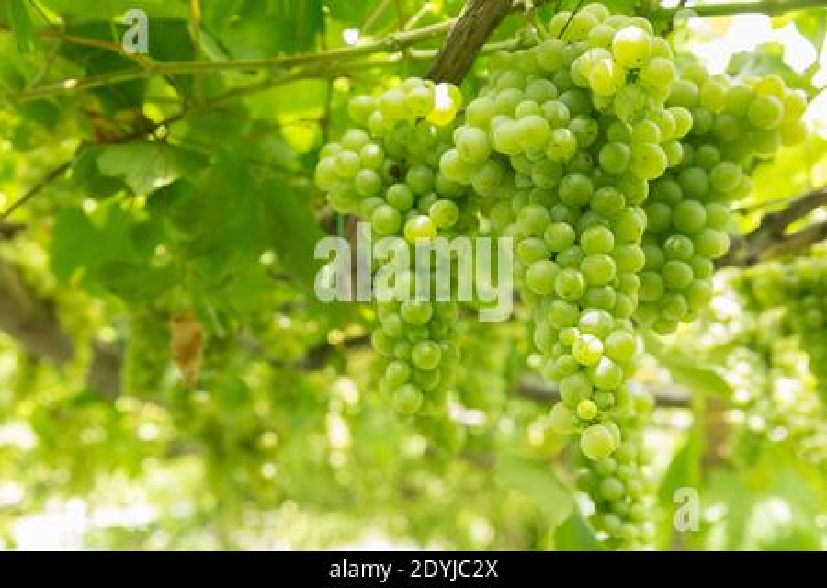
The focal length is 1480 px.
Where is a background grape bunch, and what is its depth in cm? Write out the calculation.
Pixel: (412, 214)
Edges: (390, 89), (419, 408)
Span in pixels = sqrt((419 - 390)**2 + (408 - 89)**2) = 320 px
Physical span ~ 18.1 cm
Depth = focal length * physical span / span in pixels = 1480 * 18.1 / 320 = 83.7 cm
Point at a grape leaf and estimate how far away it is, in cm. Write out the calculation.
Pixel: (147, 164)
Edges: (98, 164), (203, 164)
Span in pixels = 203 - 98 = 105 px
Physical span ~ 7.5 cm
Depth = focal length * physical span / span in pixels = 1480 * 7.5 / 105 = 105.7 cm
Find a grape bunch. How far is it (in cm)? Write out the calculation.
Pixel: (576, 195)
Edges: (572, 15), (590, 456)
Span in pixels = sqrt((590 - 572)**2 + (456 - 15)**2) = 441 px
Physical span ~ 23.2 cm
Depth = focal length * physical span / span in pixels = 1480 * 23.2 / 441 = 77.9 cm
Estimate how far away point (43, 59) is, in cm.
102.9
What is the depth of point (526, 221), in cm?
78.4
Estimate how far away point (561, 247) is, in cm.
77.7
